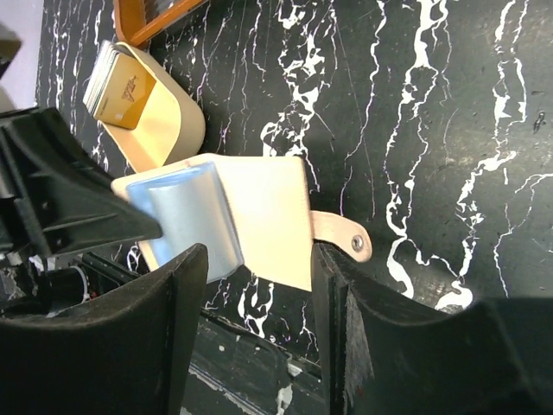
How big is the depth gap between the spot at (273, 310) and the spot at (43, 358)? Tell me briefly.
Something like 29.1 cm.
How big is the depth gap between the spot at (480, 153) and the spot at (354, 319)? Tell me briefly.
Something like 16.0 cm.
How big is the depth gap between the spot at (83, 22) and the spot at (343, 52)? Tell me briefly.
Something like 25.2 cm.
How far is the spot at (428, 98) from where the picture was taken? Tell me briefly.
The spot at (428, 98) sits about 25.9 cm away.
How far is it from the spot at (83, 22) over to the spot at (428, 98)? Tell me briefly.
Around 56.8 cm, point to point.
